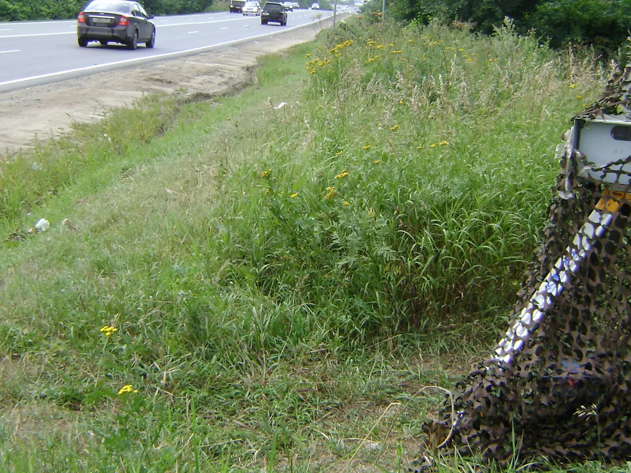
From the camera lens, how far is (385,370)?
155 inches

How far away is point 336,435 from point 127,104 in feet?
35.8

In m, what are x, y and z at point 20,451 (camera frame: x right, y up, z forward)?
(-1.03, -0.75, 2.74)

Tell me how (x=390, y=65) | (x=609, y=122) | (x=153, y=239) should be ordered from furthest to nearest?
(x=390, y=65)
(x=153, y=239)
(x=609, y=122)

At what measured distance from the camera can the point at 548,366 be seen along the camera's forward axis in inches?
111

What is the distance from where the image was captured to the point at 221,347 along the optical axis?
3924mm

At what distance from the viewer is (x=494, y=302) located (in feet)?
14.3

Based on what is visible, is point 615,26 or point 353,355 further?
point 615,26

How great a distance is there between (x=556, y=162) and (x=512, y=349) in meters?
2.07

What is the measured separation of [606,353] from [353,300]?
1645mm

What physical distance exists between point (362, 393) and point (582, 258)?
1374 millimetres

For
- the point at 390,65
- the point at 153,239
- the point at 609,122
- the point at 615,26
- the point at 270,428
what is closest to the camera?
the point at 609,122

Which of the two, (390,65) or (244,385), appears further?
(390,65)

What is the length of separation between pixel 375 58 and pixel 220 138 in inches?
90.9

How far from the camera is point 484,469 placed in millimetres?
2772

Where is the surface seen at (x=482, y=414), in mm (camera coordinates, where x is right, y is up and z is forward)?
(622, -665, 2894)

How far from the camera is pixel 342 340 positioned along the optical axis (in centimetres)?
411

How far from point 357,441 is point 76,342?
1.56 meters

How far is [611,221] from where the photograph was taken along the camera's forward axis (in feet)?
9.10

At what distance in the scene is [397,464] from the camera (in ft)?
9.96

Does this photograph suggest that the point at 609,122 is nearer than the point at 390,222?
Yes

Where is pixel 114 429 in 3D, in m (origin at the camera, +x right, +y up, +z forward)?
(-0.81, -0.78, 3.16)

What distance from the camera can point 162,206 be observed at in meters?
6.00
